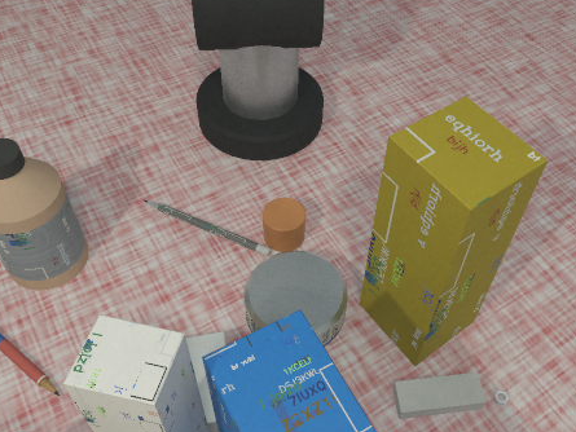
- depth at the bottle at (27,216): 49 cm
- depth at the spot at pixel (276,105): 64 cm
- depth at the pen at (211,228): 60 cm
